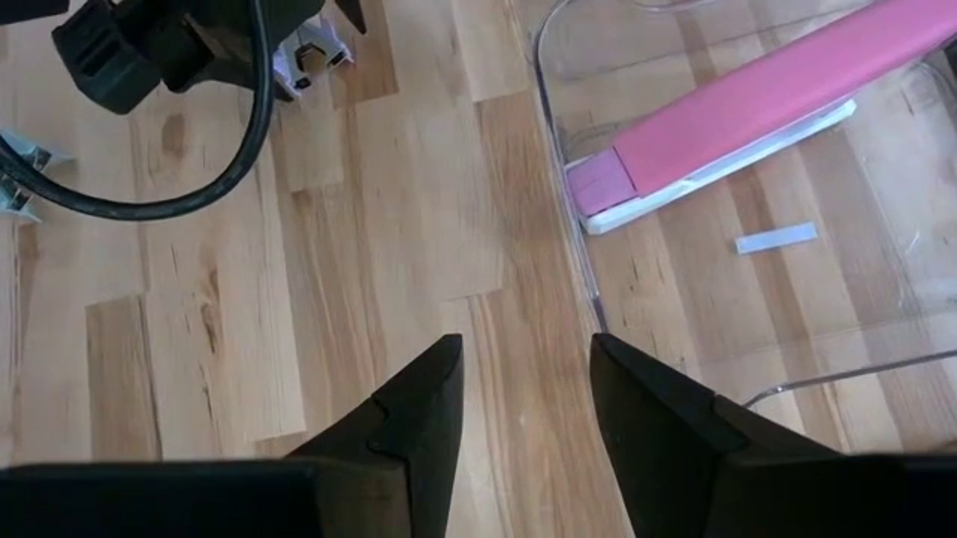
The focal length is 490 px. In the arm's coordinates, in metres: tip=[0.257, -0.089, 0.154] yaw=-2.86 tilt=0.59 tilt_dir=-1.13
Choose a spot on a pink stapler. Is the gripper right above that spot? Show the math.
Pink stapler: pixel (755, 114)
Where the gripper would land: (539, 370)
Error right in the image ≈ 0.098 m
Error up in the image ≈ 0.108 m
Image right, in the arm's axes = (cos(yaw), sin(yaw)) = (cos(-2.86), sin(-2.86)) = (-0.961, -0.278)
Image up, in the arm's axes = (-sin(yaw), cos(yaw)) = (0.278, -0.961)
Move = error right × image right + error up × image up = 0.098 × (-0.961, -0.278) + 0.108 × (0.278, -0.961) = (-0.064, -0.131) m
Target = tip + move = (0.257, -0.089) + (-0.064, -0.131) = (0.193, -0.220) m
Length of the move = √((-0.064)² + (-0.131)²) = 0.146 m
Lined up (within 0.02 m)? 0.146 ≥ 0.02, so no
